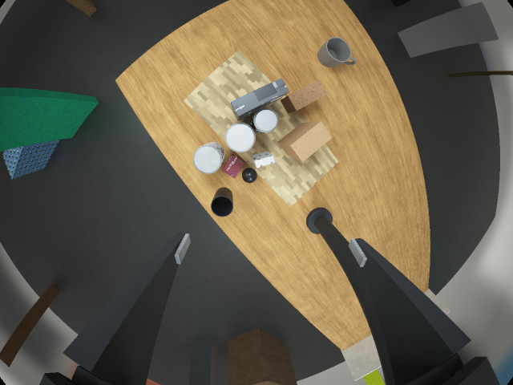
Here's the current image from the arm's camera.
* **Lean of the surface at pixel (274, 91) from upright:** 90°
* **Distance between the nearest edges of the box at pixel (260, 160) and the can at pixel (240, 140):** 1.2 inches
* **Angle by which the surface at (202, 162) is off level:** 0°
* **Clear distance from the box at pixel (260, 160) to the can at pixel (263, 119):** 2.2 inches
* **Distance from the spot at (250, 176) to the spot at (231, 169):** 2.4 inches
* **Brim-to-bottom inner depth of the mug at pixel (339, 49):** 2.8 inches
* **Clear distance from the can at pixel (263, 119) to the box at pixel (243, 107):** 0.2 inches
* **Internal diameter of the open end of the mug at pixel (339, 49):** 2.9 inches
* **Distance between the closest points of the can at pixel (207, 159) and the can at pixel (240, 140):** 0.8 inches
